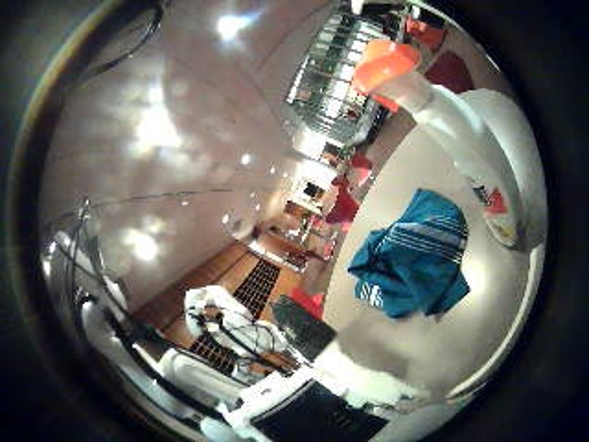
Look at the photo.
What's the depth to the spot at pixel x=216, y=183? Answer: 2.46m
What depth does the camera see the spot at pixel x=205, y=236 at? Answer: 2.85m
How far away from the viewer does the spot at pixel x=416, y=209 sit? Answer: 0.29m
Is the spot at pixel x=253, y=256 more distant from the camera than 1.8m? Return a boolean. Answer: true
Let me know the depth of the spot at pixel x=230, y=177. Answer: 2.77m
